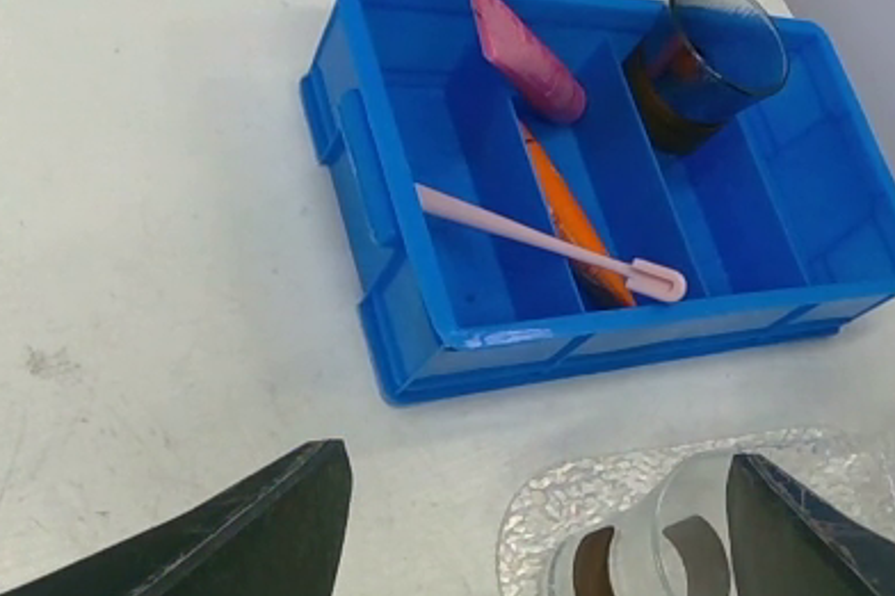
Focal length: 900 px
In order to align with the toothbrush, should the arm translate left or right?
right
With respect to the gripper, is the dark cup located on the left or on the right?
right
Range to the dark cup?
51.8 cm
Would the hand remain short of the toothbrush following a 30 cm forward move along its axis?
no
